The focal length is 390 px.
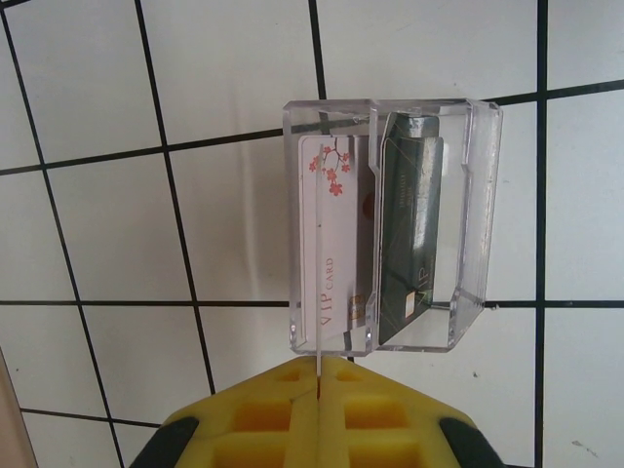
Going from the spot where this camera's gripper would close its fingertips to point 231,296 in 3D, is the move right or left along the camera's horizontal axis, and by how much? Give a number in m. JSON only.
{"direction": "left", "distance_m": 0.051}

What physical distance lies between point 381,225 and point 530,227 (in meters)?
0.086

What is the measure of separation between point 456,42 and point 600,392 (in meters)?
0.187

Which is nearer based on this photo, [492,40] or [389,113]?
[389,113]

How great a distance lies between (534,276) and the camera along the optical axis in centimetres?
18.9

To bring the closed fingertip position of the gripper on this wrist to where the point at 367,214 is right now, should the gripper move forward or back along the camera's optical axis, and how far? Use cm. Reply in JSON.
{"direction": "forward", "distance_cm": 6.8}

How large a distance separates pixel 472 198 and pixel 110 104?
0.215 meters

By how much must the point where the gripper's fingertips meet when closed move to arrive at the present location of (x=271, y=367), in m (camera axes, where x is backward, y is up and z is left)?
(-0.153, -0.050, 0.026)

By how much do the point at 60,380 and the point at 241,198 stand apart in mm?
230

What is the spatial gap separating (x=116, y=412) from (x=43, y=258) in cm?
13.1

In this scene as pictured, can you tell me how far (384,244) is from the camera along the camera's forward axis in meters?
0.154

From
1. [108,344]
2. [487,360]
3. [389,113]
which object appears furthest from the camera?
[108,344]

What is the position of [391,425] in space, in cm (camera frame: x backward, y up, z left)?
(-7.1, -3.5, -1.5)

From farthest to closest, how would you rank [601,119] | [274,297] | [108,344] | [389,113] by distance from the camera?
[108,344] > [274,297] > [601,119] > [389,113]

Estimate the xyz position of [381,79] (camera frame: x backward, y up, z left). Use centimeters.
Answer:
(-18.8, 7.7, -3.5)

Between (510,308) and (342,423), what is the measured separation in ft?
0.543

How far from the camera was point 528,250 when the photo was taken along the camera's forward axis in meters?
0.187

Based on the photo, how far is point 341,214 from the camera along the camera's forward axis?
0.517 ft

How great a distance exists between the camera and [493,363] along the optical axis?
205 millimetres

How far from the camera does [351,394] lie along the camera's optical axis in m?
0.072

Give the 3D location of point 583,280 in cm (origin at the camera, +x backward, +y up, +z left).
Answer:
(-18.3, -2.1, -13.1)

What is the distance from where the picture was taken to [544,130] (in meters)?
0.173

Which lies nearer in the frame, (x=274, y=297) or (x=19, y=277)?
(x=274, y=297)

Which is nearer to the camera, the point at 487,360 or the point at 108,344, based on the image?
the point at 487,360

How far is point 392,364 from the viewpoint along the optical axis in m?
0.222

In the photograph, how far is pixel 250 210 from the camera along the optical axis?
0.225 m

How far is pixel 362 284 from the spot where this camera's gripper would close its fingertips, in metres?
0.077
